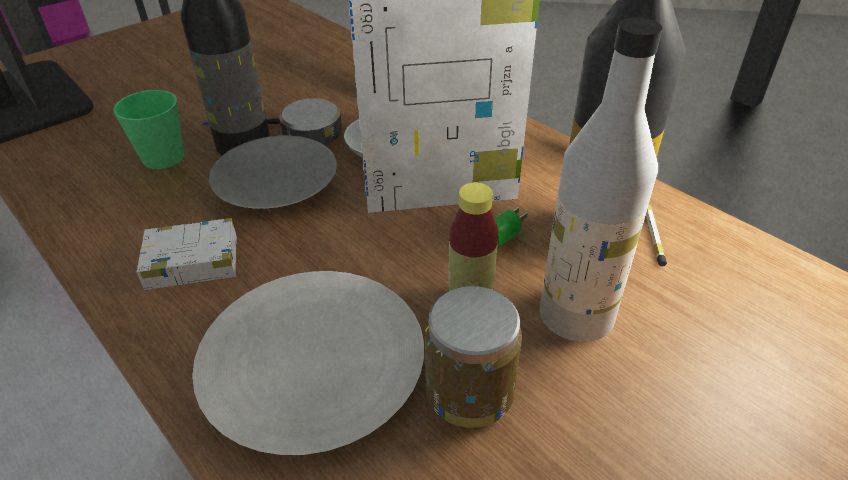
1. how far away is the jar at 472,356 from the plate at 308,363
Straight line: 0.188 m.
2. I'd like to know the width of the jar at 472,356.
roughly 0.075 m
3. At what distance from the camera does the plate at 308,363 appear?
Somewhere near 0.597 m.
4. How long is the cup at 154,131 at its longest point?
Best guess, 0.104 m.
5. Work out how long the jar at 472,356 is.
Roughly 0.120 m at its longest.
